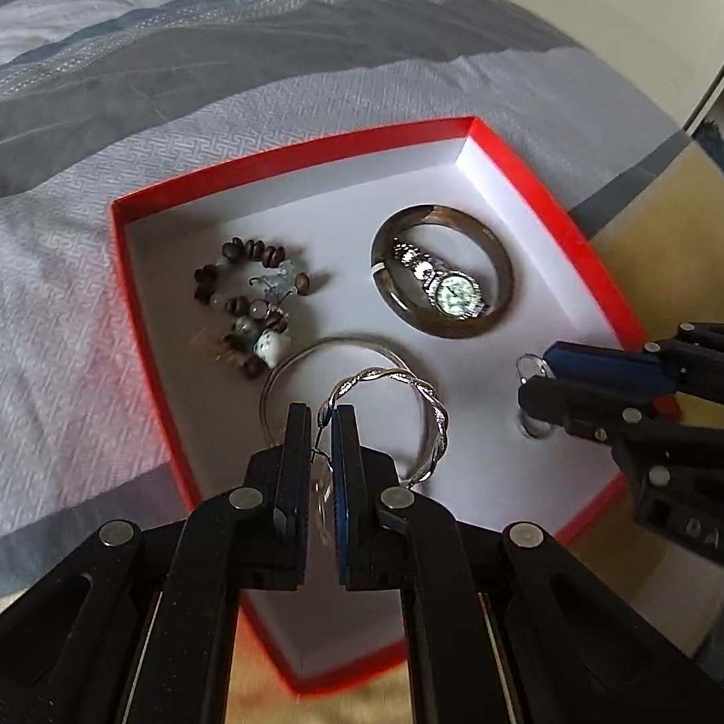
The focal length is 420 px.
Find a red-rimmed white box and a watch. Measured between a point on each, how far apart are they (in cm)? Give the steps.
Red-rimmed white box: pixel (320, 198), depth ≈ 21.6 cm
Watch: pixel (451, 289), depth ≈ 19.1 cm
Difference in the image plane ≈ 8.0 cm
Depth difference = 21.6 - 19.1 = 2.5 cm
Straight-line distance = sqrt(difference in the image plane^2 + depth difference^2) = sqrt(8.0^2 + 2.5^2) = 8.4 cm
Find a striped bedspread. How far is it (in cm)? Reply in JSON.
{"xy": [117, 46], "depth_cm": 29.1}
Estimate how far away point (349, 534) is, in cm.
7.3
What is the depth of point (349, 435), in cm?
10.2
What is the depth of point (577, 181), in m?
0.255
